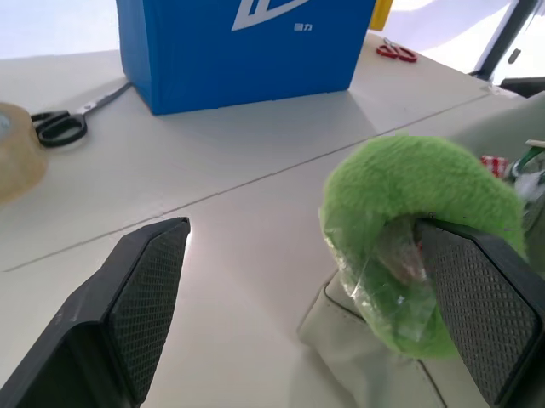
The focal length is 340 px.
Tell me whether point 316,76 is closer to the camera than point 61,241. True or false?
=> False.
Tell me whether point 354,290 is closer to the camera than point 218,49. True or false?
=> True.
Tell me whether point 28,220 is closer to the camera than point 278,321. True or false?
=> False.
